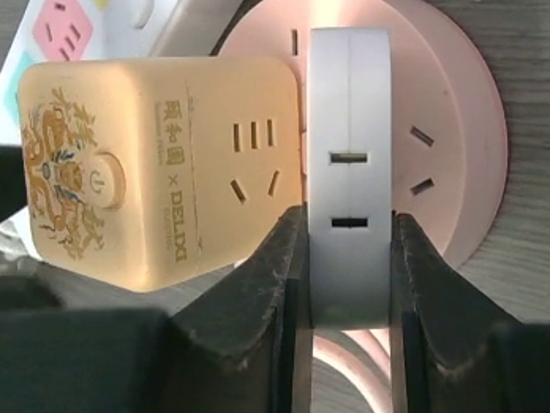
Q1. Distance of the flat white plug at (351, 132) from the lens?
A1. about 0.123 m

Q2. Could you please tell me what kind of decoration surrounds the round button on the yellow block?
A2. An ornate dragon-like design

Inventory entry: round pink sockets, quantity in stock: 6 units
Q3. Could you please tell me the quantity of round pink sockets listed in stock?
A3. 6 units

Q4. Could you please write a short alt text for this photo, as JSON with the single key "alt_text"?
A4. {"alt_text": "A dark gripper holding a pale slotted block over a round pink socket, beside a yellow cube-shaped socket"}

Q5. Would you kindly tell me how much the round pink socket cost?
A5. I'm sorry, but the photo doesn't show what it cost.

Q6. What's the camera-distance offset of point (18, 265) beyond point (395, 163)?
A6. about 0.194 m

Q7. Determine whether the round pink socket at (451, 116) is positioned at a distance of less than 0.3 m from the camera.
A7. yes

